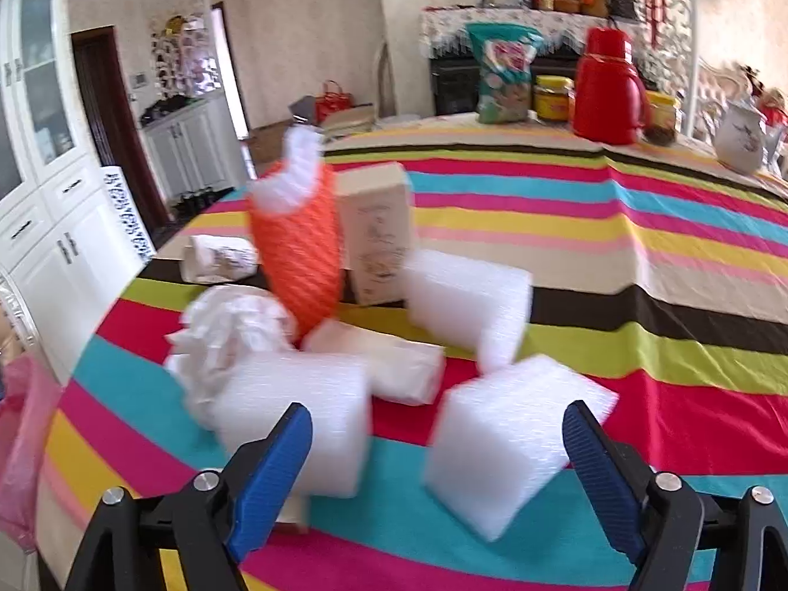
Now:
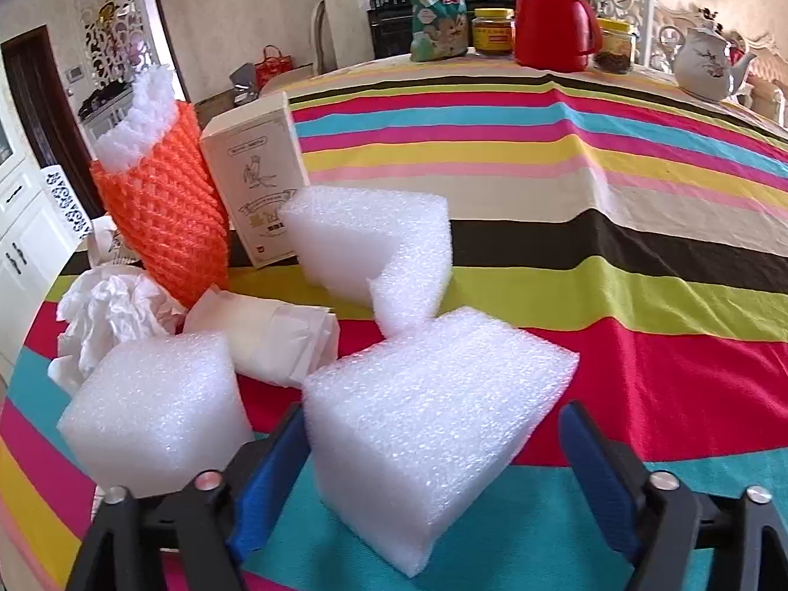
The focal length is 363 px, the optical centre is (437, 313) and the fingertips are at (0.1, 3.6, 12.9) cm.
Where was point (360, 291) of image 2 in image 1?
[461, 337]
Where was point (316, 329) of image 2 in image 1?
[432, 362]
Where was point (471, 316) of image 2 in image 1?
[545, 361]
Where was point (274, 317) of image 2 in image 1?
[395, 348]
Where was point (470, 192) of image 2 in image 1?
[540, 261]
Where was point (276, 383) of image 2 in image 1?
[395, 399]
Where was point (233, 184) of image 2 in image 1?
[356, 236]
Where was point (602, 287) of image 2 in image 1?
[637, 347]
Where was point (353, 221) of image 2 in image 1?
[463, 283]
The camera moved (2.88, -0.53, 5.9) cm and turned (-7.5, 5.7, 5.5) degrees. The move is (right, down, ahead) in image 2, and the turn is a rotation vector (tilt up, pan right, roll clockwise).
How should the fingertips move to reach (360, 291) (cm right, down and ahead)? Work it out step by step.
Same point in image 1: (461, 337)
Lens distortion: small
Corrected for the turn = (461, 337) rotated by (7.5, -5.7, -5.5) degrees = (425, 289)
Shift in x = 425 - 360 = 65 px
Pixels from centre = 425 - 437 = -12 px
Depth = (focal length * move right - pixels from centre * move ahead) / shift = (363 * 2.88 - (-12) * 5.9) / 65 = (1045.44 - (-70.8)) / 65 = 1116.24 / 65 = 17.2 cm
Right of the camera = (x - centre x) * depth / focal length = (360 - 437) * 17.2 / 363 = -3.6 cm
Down from the camera = (y - centre y) * depth / focal length = (291 - 313) * 17.2 / 363 = -1.0 cm
From the fingertips = (right, down, depth) - fingertips = (-3.6, -1.0, 17.2) - (0.1, 3.6, 12.9) = (-3.7, -4.6, 4.3) cm
Is that point where the fingertips would close? no
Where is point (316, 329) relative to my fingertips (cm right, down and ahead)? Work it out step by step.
Same point in image 1: (432, 362)
Lens distortion: small
Corrected for the turn = (432, 362) rotated by (7.5, -5.7, -5.5) degrees = (398, 316)
Shift in x = 398 - 316 = 82 px
Pixels from centre = 398 - 437 = -39 px
Depth = (focal length * move right - pixels from centre * move ahead) / shift = (363 * 2.88 - (-39) * 5.9) / 82 = (1045.44 - (-230.1)) / 82 = 1275.54 / 82 = 15.6 cm
Right of the camera: about -5.4 cm
Down from the camera: about 0.7 cm
From the fingertips = (right, down, depth) - fingertips = (-5.4, 0.7, 15.6) - (0.1, 3.6, 12.9) = (-5.5, -2.9, 2.7) cm
Is that point where the fingertips would close? no
